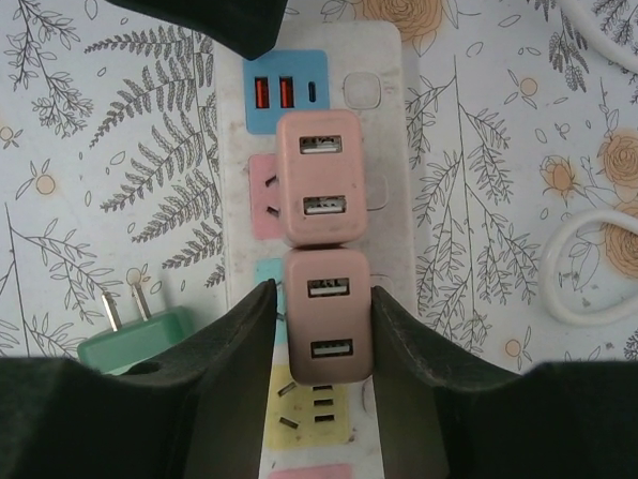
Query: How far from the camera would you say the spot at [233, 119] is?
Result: 6.6 in
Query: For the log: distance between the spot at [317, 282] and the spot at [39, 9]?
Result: 7.2 in
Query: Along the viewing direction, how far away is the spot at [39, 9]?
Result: 7.5 in
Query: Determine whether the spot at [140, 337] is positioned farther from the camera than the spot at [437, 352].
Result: yes
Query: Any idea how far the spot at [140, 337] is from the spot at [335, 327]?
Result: 3.4 in
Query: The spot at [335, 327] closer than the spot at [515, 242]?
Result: yes
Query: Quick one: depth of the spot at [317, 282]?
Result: 4.9 in
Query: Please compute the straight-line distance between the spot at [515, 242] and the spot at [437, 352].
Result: 5.8 in
